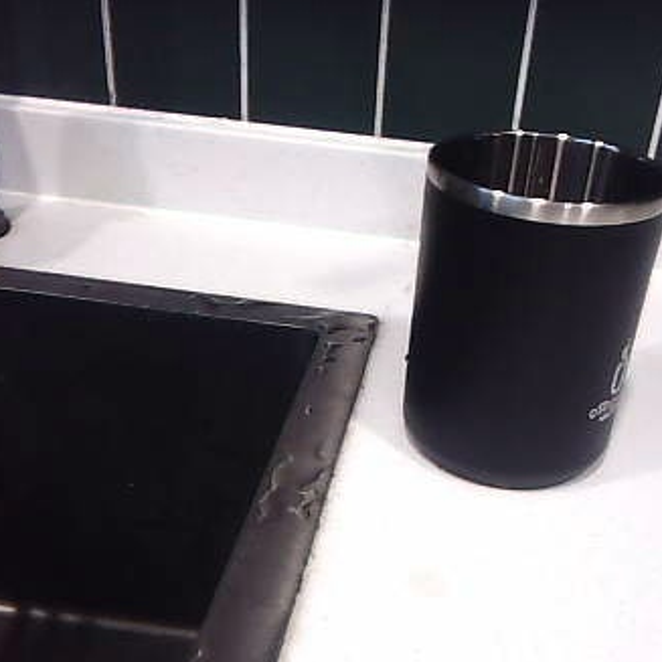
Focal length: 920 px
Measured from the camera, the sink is 0.480 meters away.
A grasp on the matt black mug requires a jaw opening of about 0.079 meters.
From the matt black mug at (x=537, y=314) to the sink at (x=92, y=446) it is 0.273 meters.
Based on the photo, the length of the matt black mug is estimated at 0.134 meters.
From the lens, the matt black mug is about 0.303 meters away.
